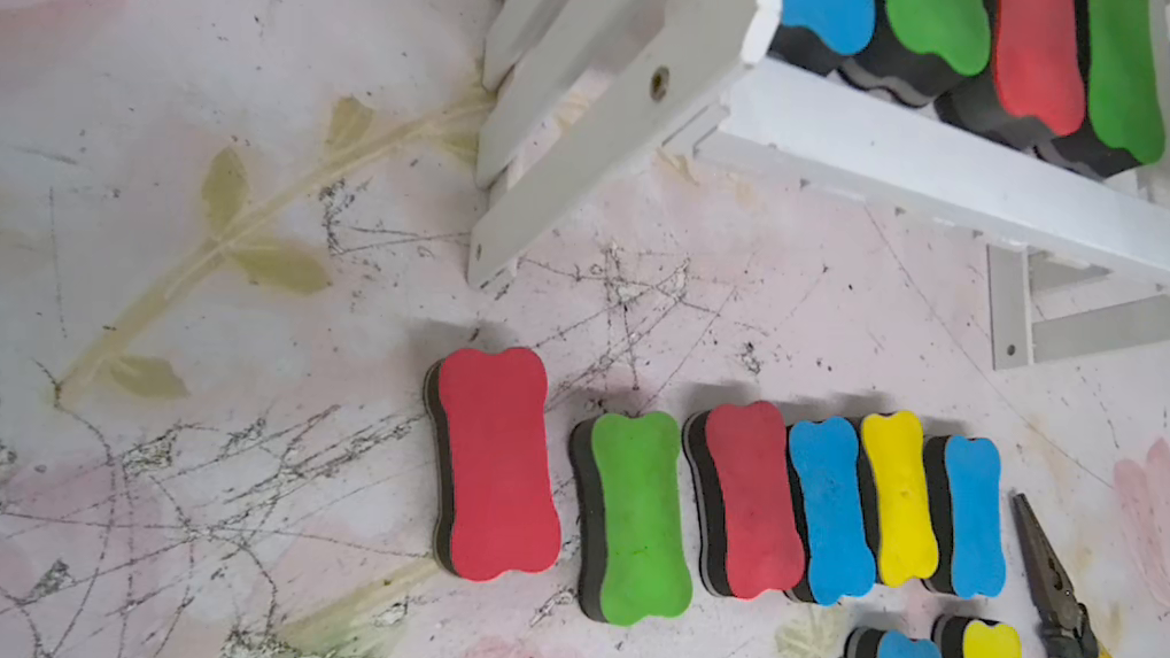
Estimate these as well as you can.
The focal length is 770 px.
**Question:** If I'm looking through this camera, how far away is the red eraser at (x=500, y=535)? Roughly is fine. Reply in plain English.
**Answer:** About 10 inches.

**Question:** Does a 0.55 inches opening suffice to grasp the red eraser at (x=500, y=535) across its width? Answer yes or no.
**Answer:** no

